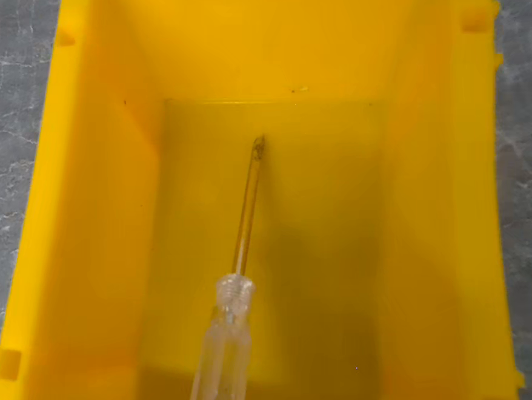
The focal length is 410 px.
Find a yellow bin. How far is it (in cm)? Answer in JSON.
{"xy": [89, 267], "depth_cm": 13.2}
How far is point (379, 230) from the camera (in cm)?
17.1
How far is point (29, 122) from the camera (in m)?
0.212
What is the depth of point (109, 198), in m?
0.143
